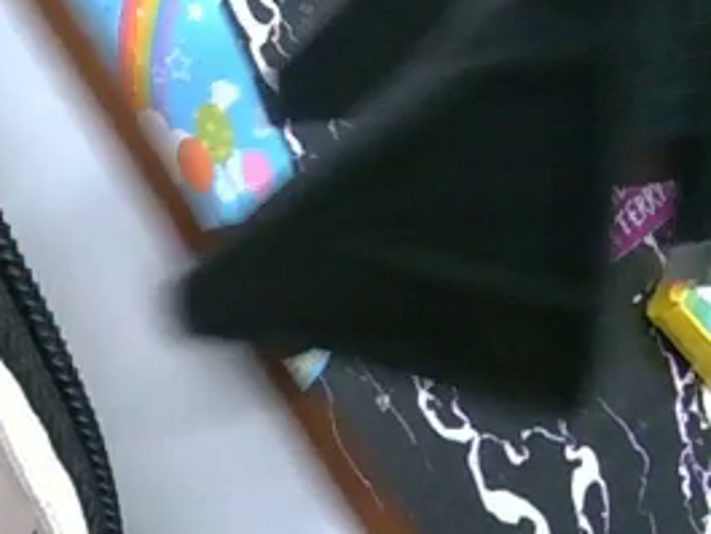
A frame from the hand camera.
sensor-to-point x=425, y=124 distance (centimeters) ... 19
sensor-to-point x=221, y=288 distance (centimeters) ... 21
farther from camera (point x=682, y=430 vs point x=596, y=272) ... point x=682, y=430
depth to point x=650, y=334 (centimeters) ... 52
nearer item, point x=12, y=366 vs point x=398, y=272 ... point x=12, y=366
